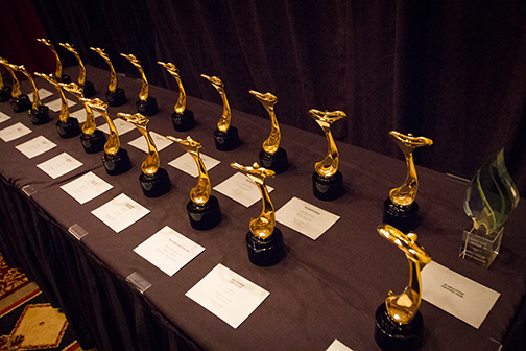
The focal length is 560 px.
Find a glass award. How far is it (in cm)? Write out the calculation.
Pixel: (487, 210)
Opposite edges: (477, 263), (501, 149)
Span in pixels = √((501 - 477)² + (263 - 149)²) = 116 px
Actual span ≈ 25.9 cm
Depth = focal length × actual span / span in pixels = 560 × 25.9 / 116 = 125.0 cm
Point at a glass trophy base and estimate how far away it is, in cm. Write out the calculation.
Pixel: (481, 246)
Opposite edges: (460, 255), (501, 237)
Span in pixels = √((501 - 460)² + (255 - 237)²) = 45 px
Actual span ≈ 10.2 cm
Depth = focal length × actual span / span in pixels = 560 × 10.2 / 45 = 126.9 cm
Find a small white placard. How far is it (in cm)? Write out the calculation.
Pixel: (228, 295)
Opposite edges: (193, 286), (260, 303)
Span in pixels = √((260 - 193)² + (303 - 286)²) = 69 px
Actual span ≈ 16.3 cm
Depth = focal length × actual span / span in pixels = 560 × 16.3 / 69 = 132.3 cm
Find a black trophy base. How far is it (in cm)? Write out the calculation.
Pixel: (265, 249)
Opposite edges: (248, 252), (284, 246)
Span in pixels = √((284 - 248)² + (252 - 246)²) = 36 px
Actual span ≈ 8.8 cm
Depth = focal length × actual span / span in pixels = 560 × 8.8 / 36 = 136.9 cm
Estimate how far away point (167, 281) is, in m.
1.388
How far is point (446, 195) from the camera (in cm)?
151.7
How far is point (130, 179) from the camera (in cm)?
182.1
